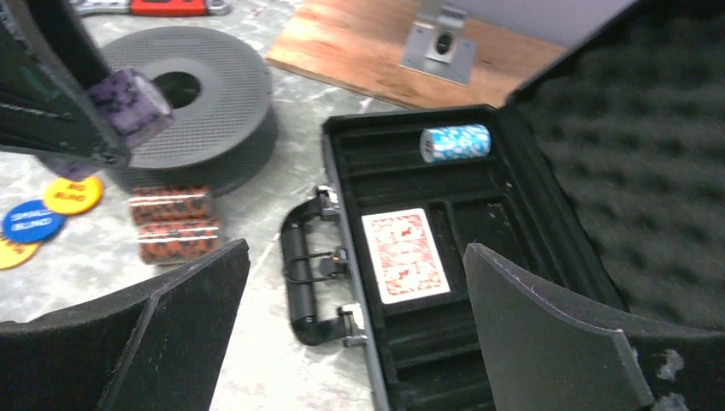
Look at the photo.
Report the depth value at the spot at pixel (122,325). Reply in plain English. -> The spot at pixel (122,325) sits about 2.9 inches away.
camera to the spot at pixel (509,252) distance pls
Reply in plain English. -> I'd estimate 15.6 inches.
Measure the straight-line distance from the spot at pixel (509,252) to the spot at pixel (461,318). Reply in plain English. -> Looks like 3.9 inches.
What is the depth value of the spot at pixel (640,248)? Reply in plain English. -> The depth is 13.0 inches.
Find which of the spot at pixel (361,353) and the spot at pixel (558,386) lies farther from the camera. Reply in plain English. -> My answer is the spot at pixel (361,353).
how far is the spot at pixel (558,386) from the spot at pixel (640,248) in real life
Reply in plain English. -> Estimated: 12.9 inches.
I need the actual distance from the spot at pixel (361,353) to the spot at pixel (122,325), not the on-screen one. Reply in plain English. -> It comes to 11.3 inches.
